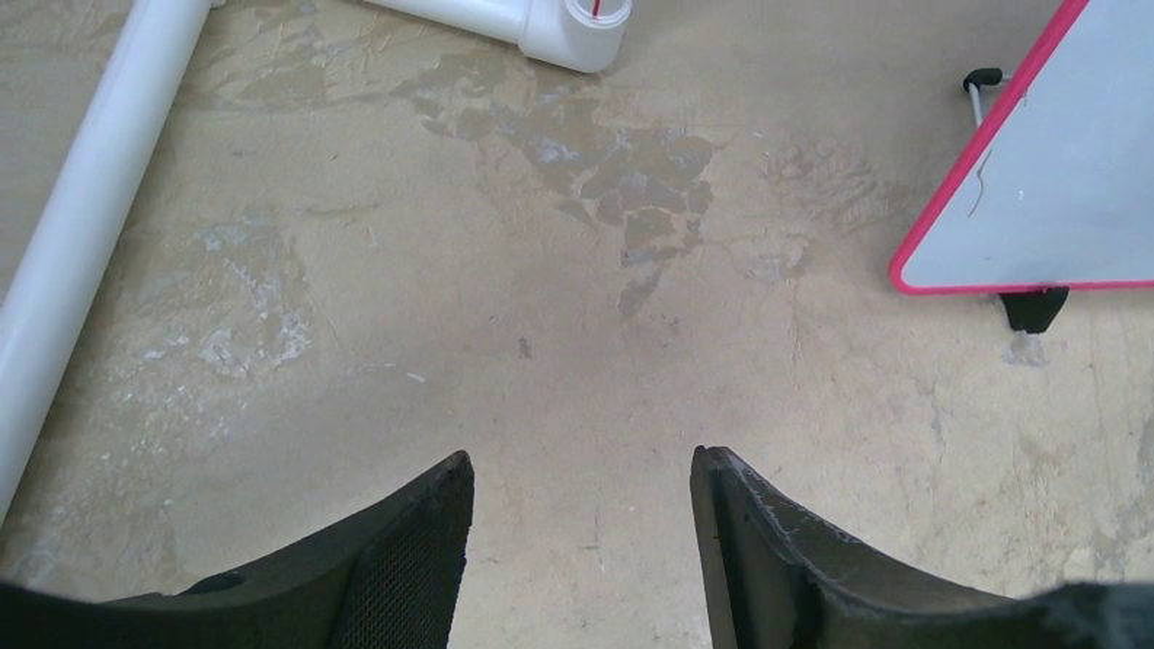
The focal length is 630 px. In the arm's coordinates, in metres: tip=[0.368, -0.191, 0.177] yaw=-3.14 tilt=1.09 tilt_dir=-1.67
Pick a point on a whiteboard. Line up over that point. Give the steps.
Whiteboard: pixel (1081, 200)
Going straight down, the gripper lands at: (544, 482)
Gap right in the picture ≈ 0.251 m
Gap up in the picture ≈ 0.135 m
Picture right, in the arm's axes = (cos(yaw), sin(yaw)) = (cos(-3.14), sin(-3.14)) = (-1.000, -0.002)
Picture up, in the arm's axes = (-sin(yaw), cos(yaw)) = (0.002, -1.000)
Move = gap right × picture right + gap up × picture up = 0.251 × (-1.000, -0.002) + 0.135 × (0.002, -1.000) = (-0.251, -0.136) m
Goal = tip + move = (0.368, -0.191) + (-0.251, -0.136) = (0.117, -0.327) m
Length of the move = √((-0.251)² + (-0.136)²) = 0.285 m
Lined up before moving (within 0.02 m)? 0.285 ≥ 0.02, so no
